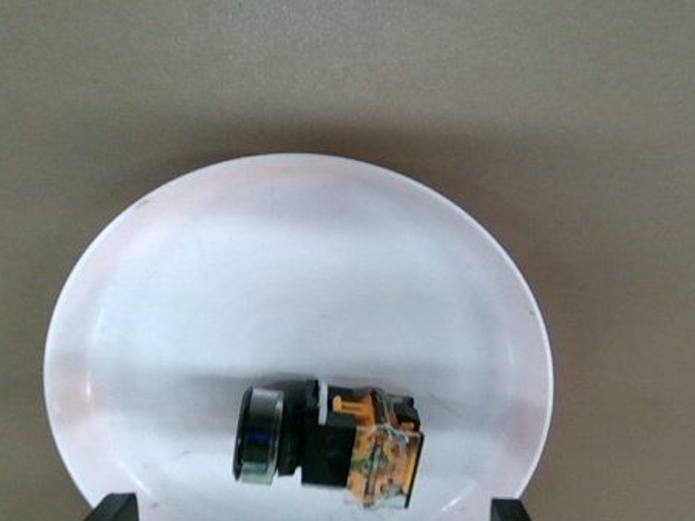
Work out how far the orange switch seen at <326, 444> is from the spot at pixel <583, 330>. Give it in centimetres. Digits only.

10.6

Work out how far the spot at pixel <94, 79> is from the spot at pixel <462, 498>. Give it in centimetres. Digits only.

20.8

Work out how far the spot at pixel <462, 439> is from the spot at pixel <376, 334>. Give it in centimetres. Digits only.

5.7

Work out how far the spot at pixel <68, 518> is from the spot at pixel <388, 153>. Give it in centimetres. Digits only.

20.4

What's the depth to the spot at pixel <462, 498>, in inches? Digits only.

9.4

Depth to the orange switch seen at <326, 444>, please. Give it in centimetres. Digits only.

20.7

